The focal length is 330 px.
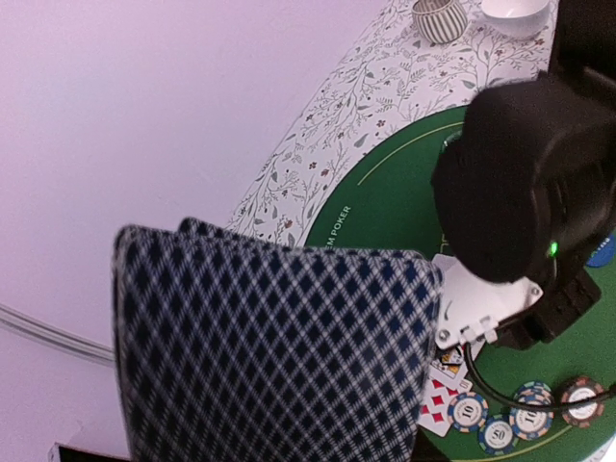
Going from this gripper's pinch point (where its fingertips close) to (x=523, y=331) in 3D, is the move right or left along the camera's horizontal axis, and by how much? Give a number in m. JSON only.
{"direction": "right", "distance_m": 0.142}

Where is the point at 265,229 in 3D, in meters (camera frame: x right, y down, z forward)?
(-0.071, 0.004, 0.577)

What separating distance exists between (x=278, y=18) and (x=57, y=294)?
0.701 m

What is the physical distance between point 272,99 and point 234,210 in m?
0.246

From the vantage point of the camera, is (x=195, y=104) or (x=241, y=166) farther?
(x=241, y=166)

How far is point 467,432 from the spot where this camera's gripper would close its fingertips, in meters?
0.258

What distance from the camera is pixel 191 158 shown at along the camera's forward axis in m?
0.586

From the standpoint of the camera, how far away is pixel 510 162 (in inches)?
3.12

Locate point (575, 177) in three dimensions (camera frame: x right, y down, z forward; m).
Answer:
(0.084, -0.015, 0.077)

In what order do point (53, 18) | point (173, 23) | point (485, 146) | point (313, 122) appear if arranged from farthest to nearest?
point (313, 122) > point (173, 23) > point (53, 18) > point (485, 146)

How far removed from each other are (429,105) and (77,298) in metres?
0.715

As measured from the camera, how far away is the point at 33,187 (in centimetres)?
41.9

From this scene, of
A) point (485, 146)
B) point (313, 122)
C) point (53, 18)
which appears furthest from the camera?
point (313, 122)

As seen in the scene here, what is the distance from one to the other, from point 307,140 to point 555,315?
53.9 cm

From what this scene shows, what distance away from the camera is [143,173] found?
0.540m

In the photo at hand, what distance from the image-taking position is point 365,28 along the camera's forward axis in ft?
2.344

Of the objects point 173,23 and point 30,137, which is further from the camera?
point 173,23

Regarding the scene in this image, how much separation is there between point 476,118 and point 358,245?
35.2cm

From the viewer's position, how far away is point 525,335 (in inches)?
6.87

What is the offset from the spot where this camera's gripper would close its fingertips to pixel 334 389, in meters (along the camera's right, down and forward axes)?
(0.005, -0.024, -0.042)

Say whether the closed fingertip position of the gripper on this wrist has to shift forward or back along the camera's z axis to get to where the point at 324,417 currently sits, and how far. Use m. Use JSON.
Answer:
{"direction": "back", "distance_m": 0.042}

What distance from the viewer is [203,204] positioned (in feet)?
2.069

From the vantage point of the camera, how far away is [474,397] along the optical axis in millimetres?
255

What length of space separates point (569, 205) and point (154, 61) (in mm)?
603

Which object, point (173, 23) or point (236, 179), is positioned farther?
point (236, 179)

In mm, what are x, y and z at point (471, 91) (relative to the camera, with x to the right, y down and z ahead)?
(251, -205, 425)

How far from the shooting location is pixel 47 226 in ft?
1.483
